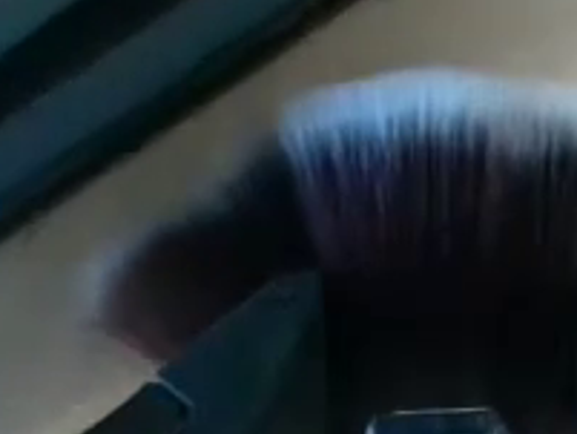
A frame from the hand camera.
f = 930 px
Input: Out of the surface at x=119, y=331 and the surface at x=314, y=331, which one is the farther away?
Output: the surface at x=119, y=331
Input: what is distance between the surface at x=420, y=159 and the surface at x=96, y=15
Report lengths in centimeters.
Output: 3.6 cm
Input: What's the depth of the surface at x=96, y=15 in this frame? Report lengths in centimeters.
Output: 9.2 cm
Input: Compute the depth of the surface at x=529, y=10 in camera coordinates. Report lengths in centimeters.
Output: 10.1 cm
